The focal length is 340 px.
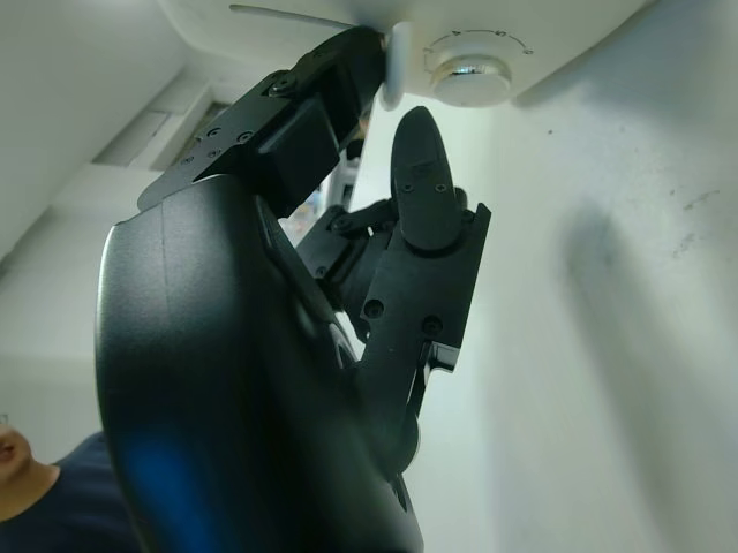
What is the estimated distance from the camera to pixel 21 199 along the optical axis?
7.333ft

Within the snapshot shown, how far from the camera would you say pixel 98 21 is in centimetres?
235.1

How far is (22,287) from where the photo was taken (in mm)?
2196

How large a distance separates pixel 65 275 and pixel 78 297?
208mm

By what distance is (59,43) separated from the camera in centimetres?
213.3

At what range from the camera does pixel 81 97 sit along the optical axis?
2408 mm

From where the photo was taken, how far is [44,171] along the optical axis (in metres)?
2.33

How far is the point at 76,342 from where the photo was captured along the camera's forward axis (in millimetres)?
2093

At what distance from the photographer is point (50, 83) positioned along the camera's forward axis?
216.6cm

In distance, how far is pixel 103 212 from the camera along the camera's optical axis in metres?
2.55

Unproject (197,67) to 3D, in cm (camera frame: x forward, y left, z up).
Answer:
(361.1, 172.1, 212.2)

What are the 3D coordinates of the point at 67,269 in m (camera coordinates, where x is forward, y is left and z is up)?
(2.302, 1.985, -0.009)

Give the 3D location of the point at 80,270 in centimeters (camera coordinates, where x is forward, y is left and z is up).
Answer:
(231.2, 190.4, -1.7)
